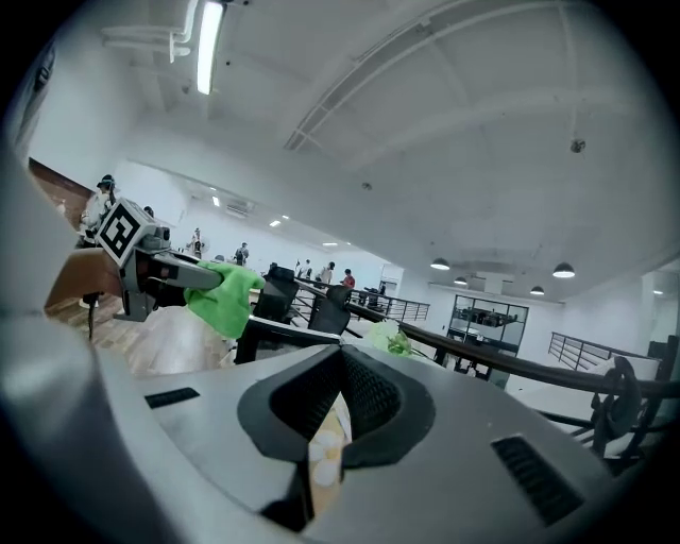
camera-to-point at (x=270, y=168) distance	2.7 meters
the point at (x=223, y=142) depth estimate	2.1 meters
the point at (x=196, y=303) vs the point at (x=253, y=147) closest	The point at (x=196, y=303)
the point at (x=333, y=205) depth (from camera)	3.5 meters
